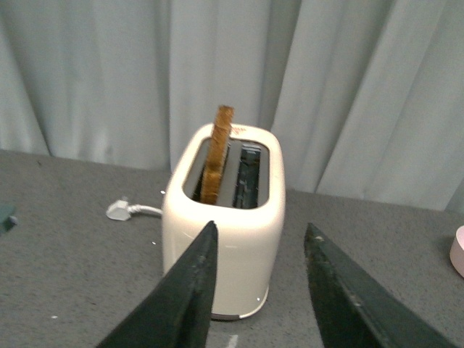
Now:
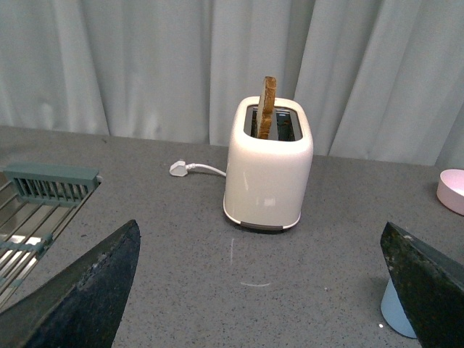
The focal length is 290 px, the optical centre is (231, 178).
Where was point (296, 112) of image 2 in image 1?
[268, 150]
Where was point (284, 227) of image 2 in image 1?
[241, 316]
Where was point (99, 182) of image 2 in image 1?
[15, 223]
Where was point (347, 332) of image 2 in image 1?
out of view
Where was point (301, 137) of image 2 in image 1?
[267, 198]
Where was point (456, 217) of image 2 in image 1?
out of view
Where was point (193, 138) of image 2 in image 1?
[150, 163]
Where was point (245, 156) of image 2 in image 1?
[182, 228]
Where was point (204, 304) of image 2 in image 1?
out of view
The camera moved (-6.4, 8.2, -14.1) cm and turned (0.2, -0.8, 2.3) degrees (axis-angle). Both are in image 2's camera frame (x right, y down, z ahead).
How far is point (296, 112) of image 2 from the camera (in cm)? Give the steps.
Match in image 1: (268, 150)
Lens distortion: small
Corrected for the turn = (268, 150) rotated by (-0.2, 0.8, -2.3) degrees = (271, 149)
Shift in y = 149 - 112 = 37 px
Pixels from centre = 149 - 178 = -29 px
Depth = (focal length * move down - pixels from centre * move ahead) / shift = (290 * 8.2 - (-29) * (-14.1)) / 37 = (2378 - 408.9) / 37 = 1969.1 / 37 = 53.2 cm
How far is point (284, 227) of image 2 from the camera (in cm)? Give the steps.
Match in image 1: (241, 316)
Lens distortion: small
Corrected for the turn = (241, 316) rotated by (-0.2, 0.8, -2.3) degrees = (251, 317)
Shift in y = 317 - 227 = 90 px
Pixels from centre = 317 - 178 = 139 px
Depth = (focal length * move down - pixels from centre * move ahead) / shift = (290 * 8.2 - 139 * (-14.1)) / 90 = (2378 - (-1959.9)) / 90 = 4337.9 / 90 = 48.2 cm
